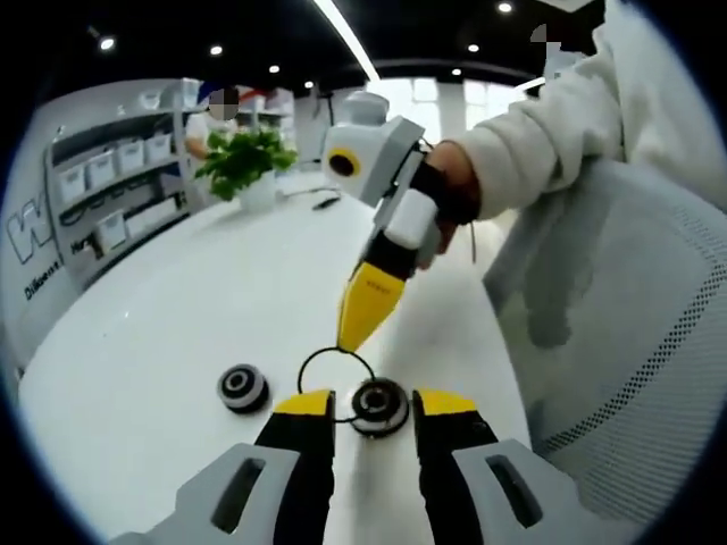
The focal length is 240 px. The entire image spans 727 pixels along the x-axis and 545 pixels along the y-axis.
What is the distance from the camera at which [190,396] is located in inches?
6.16

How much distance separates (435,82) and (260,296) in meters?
5.66

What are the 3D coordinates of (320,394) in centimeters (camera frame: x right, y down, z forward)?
(-2.2, 5.2, 9.8)

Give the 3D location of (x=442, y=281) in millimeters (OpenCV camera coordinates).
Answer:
(89, 3, 288)

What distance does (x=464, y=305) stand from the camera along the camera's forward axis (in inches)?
9.57

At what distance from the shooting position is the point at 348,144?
0.16 meters

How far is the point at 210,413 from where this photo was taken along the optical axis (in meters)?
0.14

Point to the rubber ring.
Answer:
[301,372]

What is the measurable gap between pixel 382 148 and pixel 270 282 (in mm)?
245

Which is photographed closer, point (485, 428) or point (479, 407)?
point (485, 428)

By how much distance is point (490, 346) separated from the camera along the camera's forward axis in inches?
7.51

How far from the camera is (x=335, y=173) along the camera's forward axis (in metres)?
0.18

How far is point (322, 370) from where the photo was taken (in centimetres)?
18.9

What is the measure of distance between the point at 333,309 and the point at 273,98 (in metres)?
4.71

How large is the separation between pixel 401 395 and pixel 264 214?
0.71 metres

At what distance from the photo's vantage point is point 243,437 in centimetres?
13.1

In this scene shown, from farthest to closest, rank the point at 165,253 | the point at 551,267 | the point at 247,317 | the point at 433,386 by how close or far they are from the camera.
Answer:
the point at 165,253, the point at 247,317, the point at 551,267, the point at 433,386

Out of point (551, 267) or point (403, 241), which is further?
point (551, 267)
